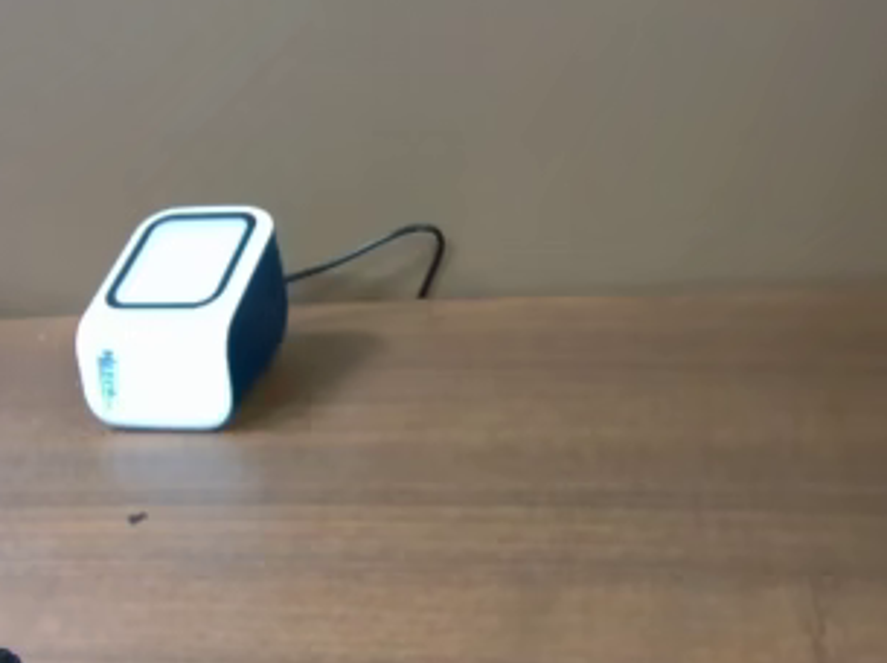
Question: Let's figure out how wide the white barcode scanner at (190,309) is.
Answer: 11.0cm

